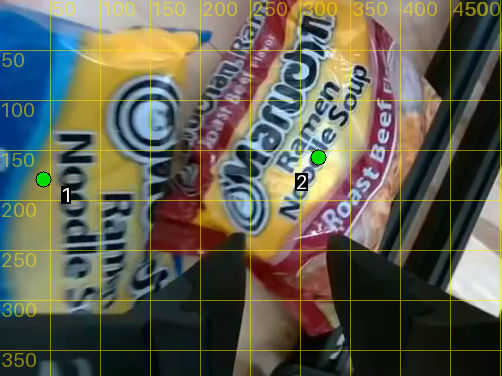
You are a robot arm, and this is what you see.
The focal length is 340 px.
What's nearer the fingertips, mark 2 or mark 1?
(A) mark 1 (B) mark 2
(B)
